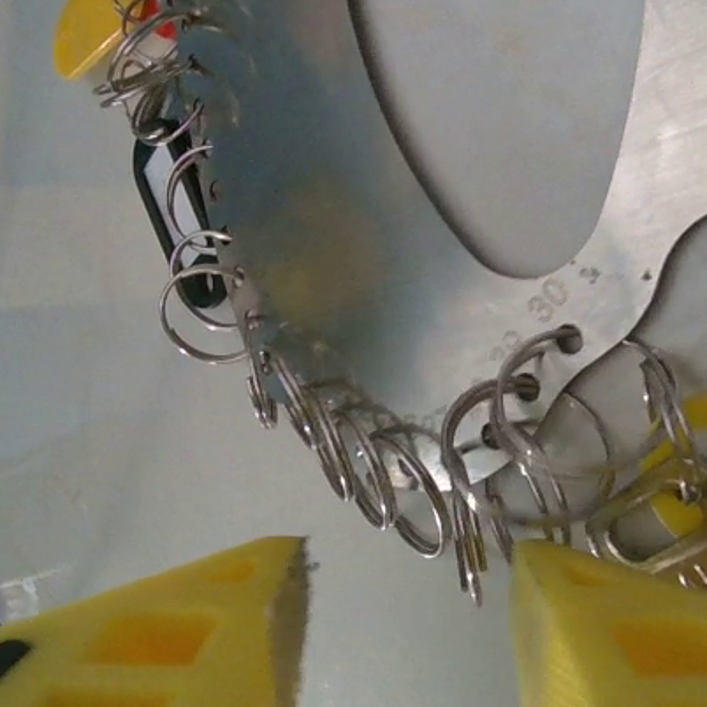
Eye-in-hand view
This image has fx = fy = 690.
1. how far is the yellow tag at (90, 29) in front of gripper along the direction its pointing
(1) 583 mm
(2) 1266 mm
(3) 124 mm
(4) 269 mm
(3) 124 mm
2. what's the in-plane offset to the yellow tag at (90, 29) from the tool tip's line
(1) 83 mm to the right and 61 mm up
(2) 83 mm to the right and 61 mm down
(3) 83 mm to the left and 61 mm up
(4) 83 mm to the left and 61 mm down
(3) 83 mm to the left and 61 mm up
